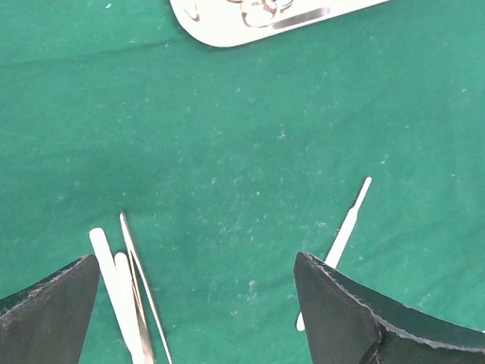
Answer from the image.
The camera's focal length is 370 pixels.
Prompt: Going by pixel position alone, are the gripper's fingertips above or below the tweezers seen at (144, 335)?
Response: The gripper's fingertips appear above the tweezers seen at (144, 335) in the picture.

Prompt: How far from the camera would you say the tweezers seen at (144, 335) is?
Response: Roughly 268 mm from the viewpoint.

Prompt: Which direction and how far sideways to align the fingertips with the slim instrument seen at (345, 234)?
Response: For the slim instrument seen at (345, 234): 113 mm to the right.

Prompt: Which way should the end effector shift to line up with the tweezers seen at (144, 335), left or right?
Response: I'd say left.

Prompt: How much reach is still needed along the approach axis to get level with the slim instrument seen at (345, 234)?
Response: Approx. 95 mm.

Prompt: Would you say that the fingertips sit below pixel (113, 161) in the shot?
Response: Yes.

